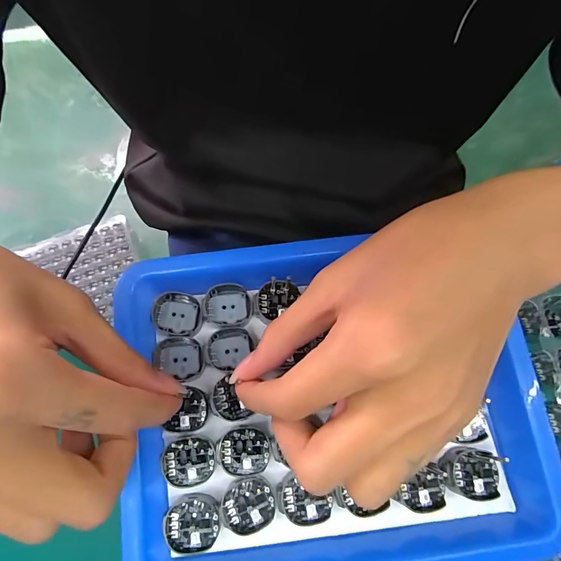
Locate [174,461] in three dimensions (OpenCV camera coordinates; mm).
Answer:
(-57, 97, 176)

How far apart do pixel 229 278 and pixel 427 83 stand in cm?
21.0

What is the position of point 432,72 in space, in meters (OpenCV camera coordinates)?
(0.106, -0.146, 0.284)

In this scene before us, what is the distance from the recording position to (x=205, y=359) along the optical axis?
0.650 feet

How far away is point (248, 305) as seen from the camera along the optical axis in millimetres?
212

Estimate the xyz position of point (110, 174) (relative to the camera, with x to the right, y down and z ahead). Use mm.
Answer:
(-508, -303, 1060)

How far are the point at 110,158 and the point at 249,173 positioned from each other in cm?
94.2

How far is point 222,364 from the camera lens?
7.81 inches

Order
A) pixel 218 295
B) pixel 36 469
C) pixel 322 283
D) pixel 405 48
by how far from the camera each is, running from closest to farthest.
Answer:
pixel 36 469, pixel 322 283, pixel 218 295, pixel 405 48

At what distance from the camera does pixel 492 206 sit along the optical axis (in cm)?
15.1

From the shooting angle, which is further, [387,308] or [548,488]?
[548,488]

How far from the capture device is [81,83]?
1235mm

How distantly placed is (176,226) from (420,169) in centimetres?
22.7

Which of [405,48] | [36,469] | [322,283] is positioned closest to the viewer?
[36,469]

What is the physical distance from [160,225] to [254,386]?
270mm

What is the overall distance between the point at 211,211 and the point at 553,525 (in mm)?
312

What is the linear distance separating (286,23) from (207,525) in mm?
307

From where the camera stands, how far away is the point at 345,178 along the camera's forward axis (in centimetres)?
32.6

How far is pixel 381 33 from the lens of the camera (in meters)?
0.275

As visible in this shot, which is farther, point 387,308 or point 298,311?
point 298,311

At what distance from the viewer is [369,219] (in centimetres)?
33.9

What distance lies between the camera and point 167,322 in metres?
0.205

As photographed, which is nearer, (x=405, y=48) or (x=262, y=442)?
(x=262, y=442)
